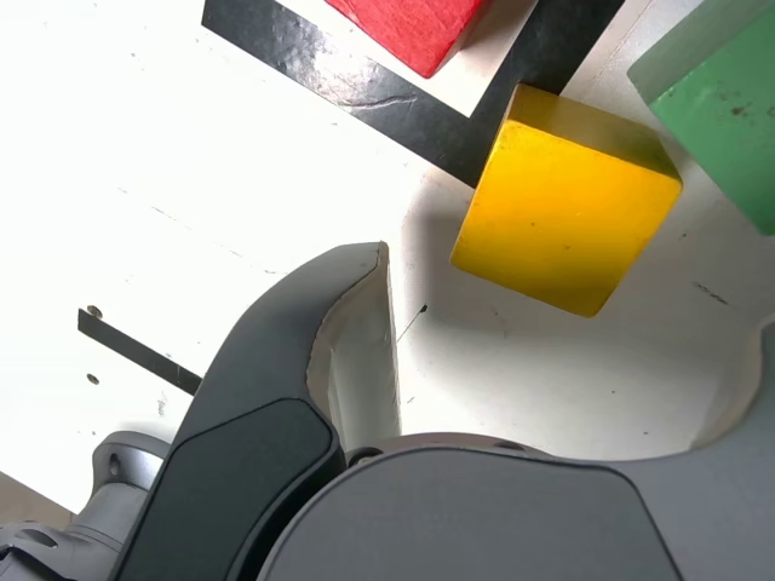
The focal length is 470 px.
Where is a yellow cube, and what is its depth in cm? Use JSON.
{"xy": [566, 217], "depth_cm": 10.8}
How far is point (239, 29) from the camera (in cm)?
14.7
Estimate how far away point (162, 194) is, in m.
0.192
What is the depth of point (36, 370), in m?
0.307
